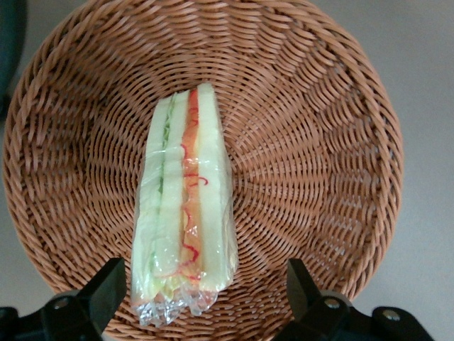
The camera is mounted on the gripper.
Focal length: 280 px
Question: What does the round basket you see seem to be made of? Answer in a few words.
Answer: Woven wicker or rattan

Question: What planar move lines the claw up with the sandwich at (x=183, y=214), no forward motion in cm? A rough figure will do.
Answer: 1 centimetre to the left; 3 centimetres up.

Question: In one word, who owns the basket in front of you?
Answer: Unknown

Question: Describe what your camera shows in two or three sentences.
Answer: A round brown basket sits on a plain grey surface, seen from above. Inside it is a single sandwich in clear wrapping, with white, green and orange-red layers. Two black gripper fingers reach in from the bottom edge, and part of a dark object shows at the top left.

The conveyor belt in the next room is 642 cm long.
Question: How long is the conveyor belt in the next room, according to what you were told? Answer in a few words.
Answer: 642 cm

